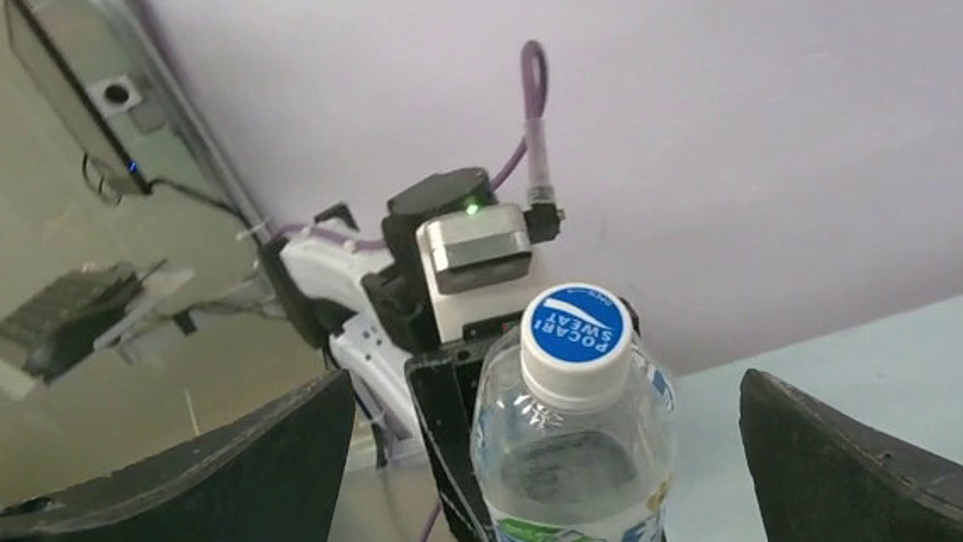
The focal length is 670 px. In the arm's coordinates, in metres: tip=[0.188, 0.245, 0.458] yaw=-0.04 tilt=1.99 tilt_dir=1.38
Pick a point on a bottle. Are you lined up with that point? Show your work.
Bottle: at (571, 429)
Spot straight below the gripper: below the image
Error right in the image ≈ -0.005 m
Error up in the image ≈ 0.030 m
Image right, in the arm's axes = (cos(yaw), sin(yaw)) = (cos(-0.04), sin(-0.04)) = (0.999, -0.040)
Image up, in the arm's axes = (-sin(yaw), cos(yaw)) = (0.040, 0.999)
Move = error right × image right + error up × image up = -0.005 × (0.999, -0.040) + 0.030 × (0.040, 0.999) = (-0.004, 0.030) m
New position = tip + move = (0.188, 0.245) + (-0.004, 0.030) = (0.184, 0.275) m
Length of the move = √((-0.004)² + 0.030²) = 0.030 m
Lined up (within 0.02 m)? 0.030 ≥ 0.02, so no
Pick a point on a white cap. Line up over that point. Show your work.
White cap: at (574, 327)
Spot straight below the gripper: below the image
Error right in the image ≈ 0.006 m
Error up in the image ≈ 0.033 m
Image right, in the arm's axes = (cos(yaw), sin(yaw)) = (cos(-0.04), sin(-0.04)) = (0.999, -0.040)
Image up, in the arm's axes = (-sin(yaw), cos(yaw)) = (0.040, 0.999)
Move = error right × image right + error up × image up = 0.006 × (0.999, -0.040) + 0.033 × (0.040, 0.999) = (0.007, 0.033) m
New position = tip + move = (0.188, 0.245) + (0.007, 0.033) = (0.195, 0.278) m
Length of the move = √(0.007² + 0.033²) = 0.034 m
Already lined up (within 0.02 m)? 0.034 ≥ 0.02, so no
